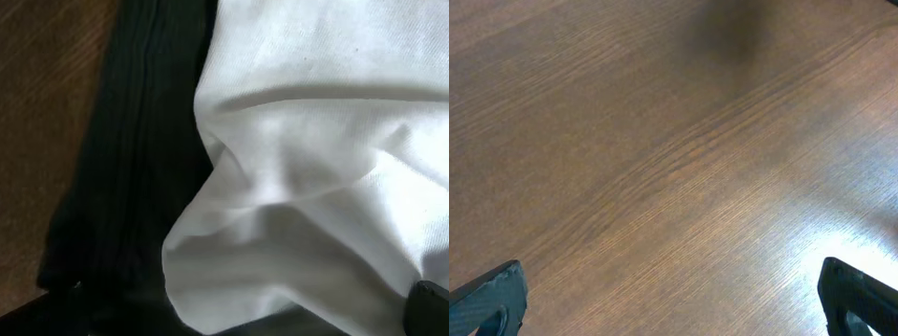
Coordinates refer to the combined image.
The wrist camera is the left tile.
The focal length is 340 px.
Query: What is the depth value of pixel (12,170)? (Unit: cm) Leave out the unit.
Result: 11.5
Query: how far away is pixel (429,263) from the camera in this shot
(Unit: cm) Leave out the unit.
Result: 8.8
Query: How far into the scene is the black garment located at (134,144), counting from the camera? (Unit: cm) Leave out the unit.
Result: 10.4
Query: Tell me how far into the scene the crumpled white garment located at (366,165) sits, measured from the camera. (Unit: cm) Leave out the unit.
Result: 8.4
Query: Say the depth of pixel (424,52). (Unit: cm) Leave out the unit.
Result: 8.1
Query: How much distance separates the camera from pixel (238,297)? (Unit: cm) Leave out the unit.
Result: 9.5
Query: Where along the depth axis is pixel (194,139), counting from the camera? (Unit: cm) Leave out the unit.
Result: 10.0
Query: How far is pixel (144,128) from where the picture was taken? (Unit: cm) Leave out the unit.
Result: 10.3
